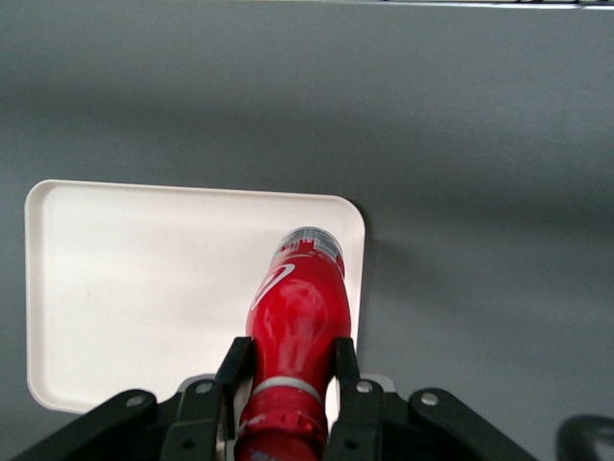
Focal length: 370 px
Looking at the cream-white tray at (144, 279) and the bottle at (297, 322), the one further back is the cream-white tray.
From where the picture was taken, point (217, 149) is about 37.7 centimeters away.
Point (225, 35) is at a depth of 36.9 centimeters.
